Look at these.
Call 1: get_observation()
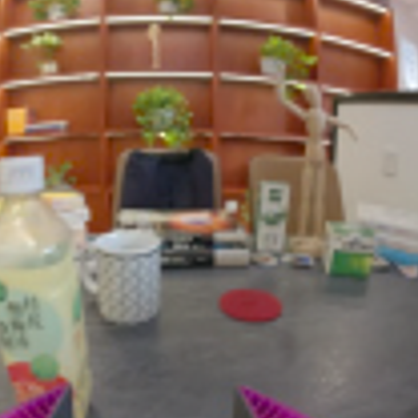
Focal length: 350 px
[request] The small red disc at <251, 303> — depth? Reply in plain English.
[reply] The range from the camera to the small red disc at <251, 303> is 46.5 cm.
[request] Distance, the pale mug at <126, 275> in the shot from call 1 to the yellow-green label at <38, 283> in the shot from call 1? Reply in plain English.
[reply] The distance of the pale mug at <126, 275> in the shot from call 1 from the yellow-green label at <38, 283> in the shot from call 1 is about 19.7 cm.
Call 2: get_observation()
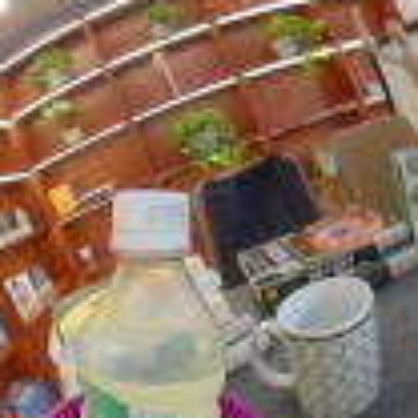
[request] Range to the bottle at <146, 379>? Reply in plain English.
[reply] The bottle at <146, 379> lies at roughly 9.0 cm from the camera.
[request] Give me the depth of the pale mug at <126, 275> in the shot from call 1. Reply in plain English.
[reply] The pale mug at <126, 275> in the shot from call 1 appears at a camera distance of 38.0 cm.
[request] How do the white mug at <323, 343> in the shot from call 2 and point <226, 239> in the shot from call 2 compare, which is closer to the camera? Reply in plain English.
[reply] Of the white mug at <323, 343> in the shot from call 2 and point <226, 239> in the shot from call 2, the lower depth value goes to the white mug at <323, 343> in the shot from call 2.
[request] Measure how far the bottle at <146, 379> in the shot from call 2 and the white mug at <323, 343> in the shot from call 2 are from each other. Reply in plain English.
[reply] The straight-line distance between the bottle at <146, 379> in the shot from call 2 and the white mug at <323, 343> in the shot from call 2 is 16.1 cm.
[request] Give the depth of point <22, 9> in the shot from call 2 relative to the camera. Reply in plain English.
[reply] The distance between the lens and point <22, 9> in the shot from call 2 is 192.3 cm.
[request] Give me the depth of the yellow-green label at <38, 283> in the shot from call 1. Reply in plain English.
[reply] The distance between the camera and the yellow-green label at <38, 283> in the shot from call 1 comes out to 18.6 cm.
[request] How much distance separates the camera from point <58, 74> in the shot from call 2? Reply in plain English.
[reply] The camera depth at point <58, 74> in the shot from call 2 is 218.5 cm.
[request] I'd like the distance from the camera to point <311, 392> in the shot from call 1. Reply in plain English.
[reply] The z-distance from the camera to point <311, 392> in the shot from call 1 is 29.6 cm.
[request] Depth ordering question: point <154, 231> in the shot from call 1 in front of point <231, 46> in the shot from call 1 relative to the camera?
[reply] yes
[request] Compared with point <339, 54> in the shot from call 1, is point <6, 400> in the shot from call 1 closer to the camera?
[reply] yes
